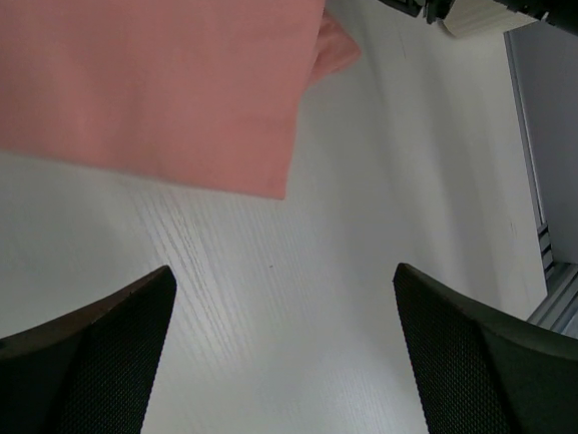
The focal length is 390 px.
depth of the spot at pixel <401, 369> About 369 millimetres
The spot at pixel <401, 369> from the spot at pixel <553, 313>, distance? About 352 millimetres
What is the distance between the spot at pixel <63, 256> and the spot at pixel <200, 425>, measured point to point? About 137 millimetres
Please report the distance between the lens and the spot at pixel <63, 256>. About 204 millimetres
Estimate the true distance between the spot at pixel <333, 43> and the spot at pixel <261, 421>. About 296 millimetres
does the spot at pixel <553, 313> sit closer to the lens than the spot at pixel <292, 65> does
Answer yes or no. No
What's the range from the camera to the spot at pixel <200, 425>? About 248 millimetres
